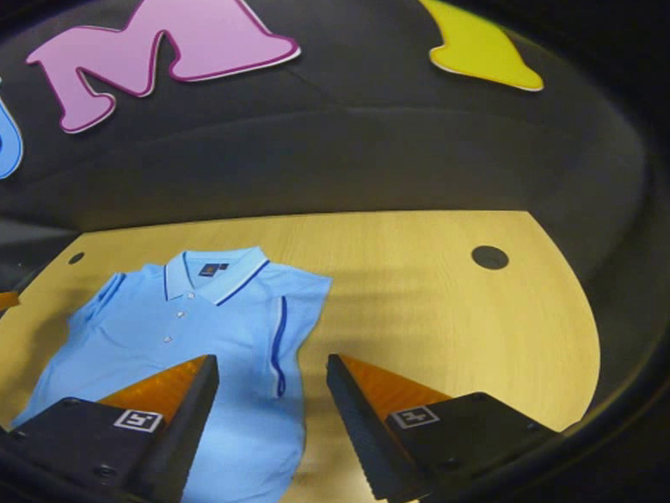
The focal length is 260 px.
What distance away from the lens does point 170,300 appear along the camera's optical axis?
304mm

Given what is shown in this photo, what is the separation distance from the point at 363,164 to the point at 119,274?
45.4cm

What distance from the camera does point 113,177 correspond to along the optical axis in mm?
329

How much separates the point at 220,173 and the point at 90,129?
259 mm

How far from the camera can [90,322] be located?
251 mm

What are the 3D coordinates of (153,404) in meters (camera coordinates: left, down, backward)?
(0.065, 0.068, -0.064)

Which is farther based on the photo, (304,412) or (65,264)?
(65,264)

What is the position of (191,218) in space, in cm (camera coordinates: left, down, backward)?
(27.9, -7.9, -45.6)

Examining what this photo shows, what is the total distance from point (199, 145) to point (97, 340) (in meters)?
0.366

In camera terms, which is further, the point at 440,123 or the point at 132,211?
the point at 132,211

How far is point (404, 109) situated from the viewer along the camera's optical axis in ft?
0.911

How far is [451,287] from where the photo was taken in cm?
32.4

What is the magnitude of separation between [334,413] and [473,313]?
8.51 inches

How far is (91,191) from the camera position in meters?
0.347

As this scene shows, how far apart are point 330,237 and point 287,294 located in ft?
0.453

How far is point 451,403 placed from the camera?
0.246 feet

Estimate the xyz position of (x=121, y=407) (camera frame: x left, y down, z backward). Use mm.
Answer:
(74, 68, -53)

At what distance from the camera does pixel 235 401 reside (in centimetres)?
20.3

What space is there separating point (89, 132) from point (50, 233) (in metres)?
0.534

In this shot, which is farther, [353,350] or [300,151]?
[300,151]

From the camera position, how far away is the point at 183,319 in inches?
11.07
